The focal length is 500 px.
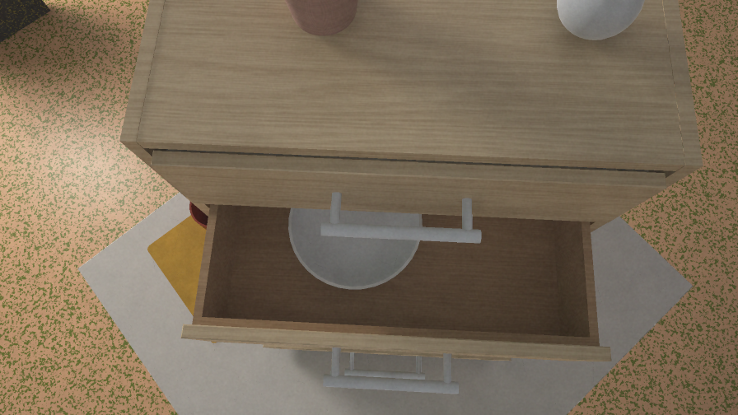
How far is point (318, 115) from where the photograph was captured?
35.7cm

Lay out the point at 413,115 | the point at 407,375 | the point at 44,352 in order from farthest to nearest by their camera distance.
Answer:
1. the point at 44,352
2. the point at 407,375
3. the point at 413,115

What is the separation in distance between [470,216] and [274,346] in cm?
46.4

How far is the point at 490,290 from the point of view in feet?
1.752

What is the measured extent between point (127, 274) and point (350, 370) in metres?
0.440

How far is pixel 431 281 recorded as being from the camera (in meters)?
0.538

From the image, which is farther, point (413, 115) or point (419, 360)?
point (419, 360)

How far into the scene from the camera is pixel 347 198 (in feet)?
1.363

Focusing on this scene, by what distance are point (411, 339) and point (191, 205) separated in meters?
0.519

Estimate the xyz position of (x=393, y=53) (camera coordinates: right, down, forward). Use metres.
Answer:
(0.018, -0.114, 0.371)

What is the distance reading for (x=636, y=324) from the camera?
2.808ft

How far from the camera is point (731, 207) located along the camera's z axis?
61.95 inches

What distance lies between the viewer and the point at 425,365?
0.842 m

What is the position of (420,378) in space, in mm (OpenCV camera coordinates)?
(80, 264, 772)

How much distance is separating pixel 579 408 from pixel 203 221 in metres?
1.167

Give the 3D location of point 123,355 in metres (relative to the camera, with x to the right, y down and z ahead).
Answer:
(-0.720, 0.434, 1.468)

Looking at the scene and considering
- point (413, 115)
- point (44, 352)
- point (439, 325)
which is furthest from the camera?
point (44, 352)

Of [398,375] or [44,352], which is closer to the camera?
[398,375]

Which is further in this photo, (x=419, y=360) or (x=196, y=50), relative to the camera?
(x=419, y=360)

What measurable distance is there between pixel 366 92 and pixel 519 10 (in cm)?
13.5

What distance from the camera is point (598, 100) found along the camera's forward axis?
1.173 feet

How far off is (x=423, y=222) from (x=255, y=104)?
0.850 ft

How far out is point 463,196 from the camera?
0.394m
